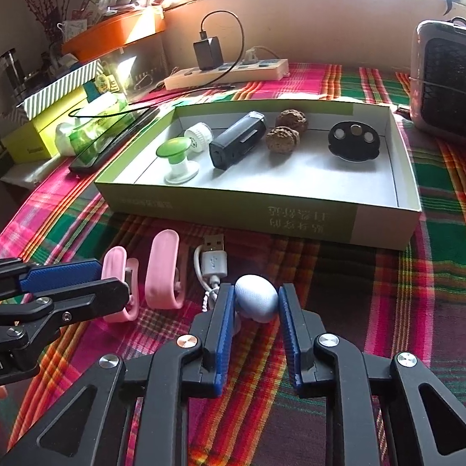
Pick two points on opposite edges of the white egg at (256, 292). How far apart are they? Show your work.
True span ≈ 2.2 cm
Edge pixels: (256, 275), (256, 321)
Span in pixels = 321 − 275 = 46 px
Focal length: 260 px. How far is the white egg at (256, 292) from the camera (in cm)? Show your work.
Distance = focal length × true span / span in pixels = 260 × 2.2 / 46 = 12.4 cm
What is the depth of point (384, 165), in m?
0.20
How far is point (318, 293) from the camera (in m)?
0.14
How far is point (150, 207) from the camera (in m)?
0.19
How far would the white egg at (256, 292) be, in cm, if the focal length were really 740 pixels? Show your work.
Distance = focal length × true span / span in pixels = 740 × 2.2 / 46 = 35.4 cm
